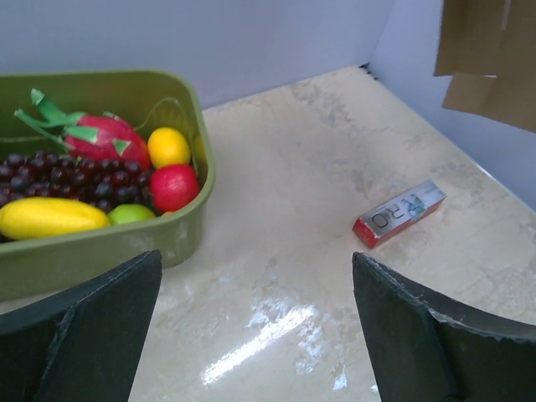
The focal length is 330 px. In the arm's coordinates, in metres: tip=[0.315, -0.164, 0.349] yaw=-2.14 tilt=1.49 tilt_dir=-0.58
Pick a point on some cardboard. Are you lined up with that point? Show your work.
Cardboard: pixel (481, 31)
Going straight down, the gripper lands at: (231, 379)
Gap right in the picture ≈ 0.200 m
Gap up in the picture ≈ 0.233 m
Picture right, in the arm's axes = (cos(yaw), sin(yaw)) = (cos(-2.14), sin(-2.14)) = (-0.539, -0.842)
Picture up, in the arm's axes = (-sin(yaw), cos(yaw)) = (0.842, -0.539)
Move = gap right × picture right + gap up × picture up = 0.200 × (-0.539, -0.842) + 0.233 × (0.842, -0.539) = (0.088, -0.294) m
Target = tip + move = (0.315, -0.164) + (0.088, -0.294) = (0.403, -0.458) m
Distance to move = √(0.088² + (-0.294)²) = 0.307 m
Lined up (within 0.02 m)? 0.307 ≥ 0.02, so no
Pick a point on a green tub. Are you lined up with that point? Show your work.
Green tub: pixel (42, 265)
Going straight down, the gripper lands at: (231, 379)
Gap right in the picture ≈ -0.216 m
Gap up in the picture ≈ 0.091 m
Picture right, in the arm's axes = (cos(yaw), sin(yaw)) = (cos(-2.14), sin(-2.14)) = (-0.539, -0.842)
Picture up, in the arm's axes = (-sin(yaw), cos(yaw)) = (0.842, -0.539)
Move = gap right × picture right + gap up × picture up = -0.216 × (-0.539, -0.842) + 0.091 × (0.842, -0.539) = (0.193, 0.133) m
Target = tip + move = (0.315, -0.164) + (0.193, 0.133) = (0.508, -0.031) m
Distance to move = √(0.193² + 0.133²) = 0.234 m
Lined up (within 0.02 m)? 0.234 ≥ 0.02, so no
